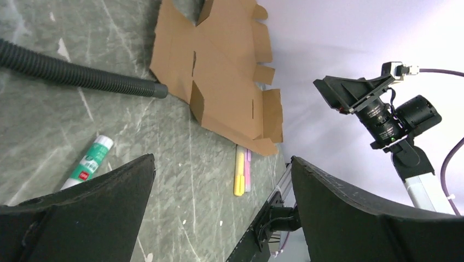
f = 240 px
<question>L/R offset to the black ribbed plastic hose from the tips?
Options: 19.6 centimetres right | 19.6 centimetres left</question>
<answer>19.6 centimetres left</answer>
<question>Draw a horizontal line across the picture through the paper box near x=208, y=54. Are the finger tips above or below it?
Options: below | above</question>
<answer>below</answer>
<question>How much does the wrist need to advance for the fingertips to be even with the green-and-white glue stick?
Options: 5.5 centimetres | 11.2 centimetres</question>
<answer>5.5 centimetres</answer>
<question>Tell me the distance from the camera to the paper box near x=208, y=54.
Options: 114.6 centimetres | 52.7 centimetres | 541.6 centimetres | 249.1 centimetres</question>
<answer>52.7 centimetres</answer>
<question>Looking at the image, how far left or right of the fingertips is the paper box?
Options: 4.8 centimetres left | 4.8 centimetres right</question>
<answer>4.8 centimetres left</answer>
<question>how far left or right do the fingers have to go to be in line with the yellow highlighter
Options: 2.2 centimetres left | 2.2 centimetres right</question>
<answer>2.2 centimetres right</answer>
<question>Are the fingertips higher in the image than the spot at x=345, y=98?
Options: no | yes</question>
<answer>no</answer>
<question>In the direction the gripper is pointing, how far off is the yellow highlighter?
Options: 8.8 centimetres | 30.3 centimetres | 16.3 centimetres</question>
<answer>16.3 centimetres</answer>
